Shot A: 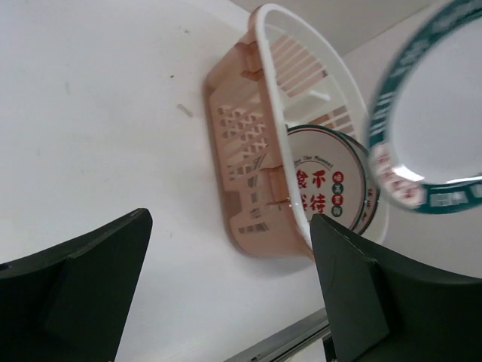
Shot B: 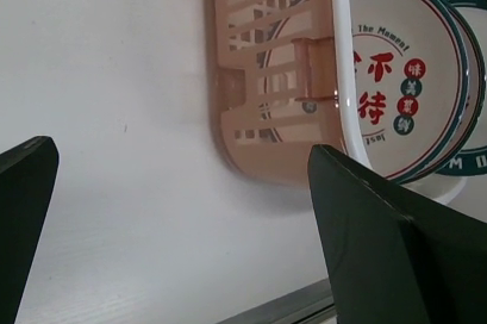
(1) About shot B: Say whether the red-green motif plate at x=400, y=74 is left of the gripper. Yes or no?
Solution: No
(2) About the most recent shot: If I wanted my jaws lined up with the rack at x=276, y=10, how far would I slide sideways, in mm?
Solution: 68 millimeters to the right
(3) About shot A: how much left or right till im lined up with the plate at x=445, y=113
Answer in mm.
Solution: 176 millimeters to the right
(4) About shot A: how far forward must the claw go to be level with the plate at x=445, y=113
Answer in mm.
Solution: 120 millimeters
